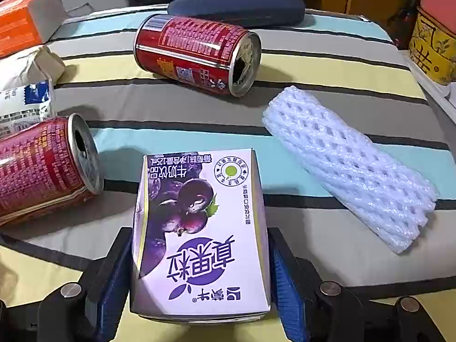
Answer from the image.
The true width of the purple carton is 4.9 cm.
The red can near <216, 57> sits 16.7 cm from the camera.
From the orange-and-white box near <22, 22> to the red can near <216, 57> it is 27.6 cm.
